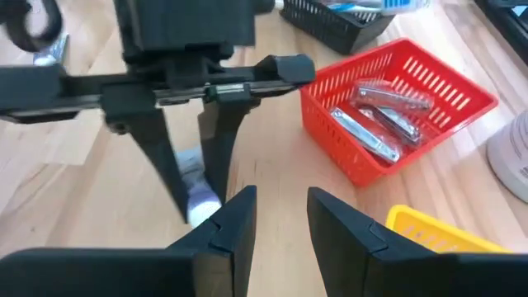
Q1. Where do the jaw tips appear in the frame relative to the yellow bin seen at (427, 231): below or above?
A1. above

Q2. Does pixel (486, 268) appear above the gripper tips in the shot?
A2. no

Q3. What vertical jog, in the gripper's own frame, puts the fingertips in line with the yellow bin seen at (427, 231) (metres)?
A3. 0.056 m down

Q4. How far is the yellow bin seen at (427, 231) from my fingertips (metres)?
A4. 0.123 m

